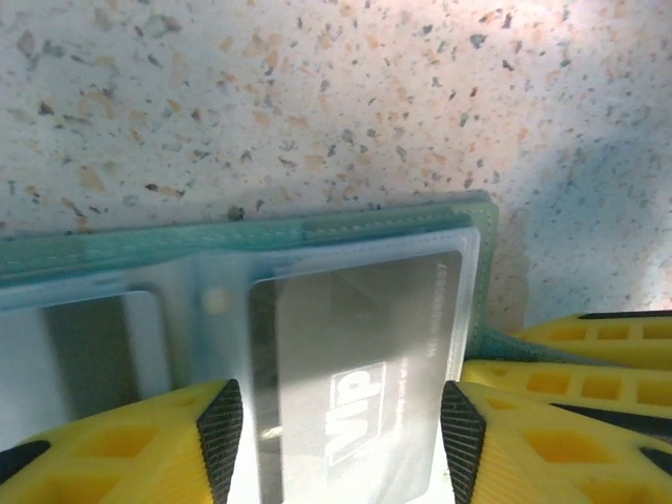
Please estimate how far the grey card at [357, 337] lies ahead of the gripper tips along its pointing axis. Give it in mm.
12 millimetres
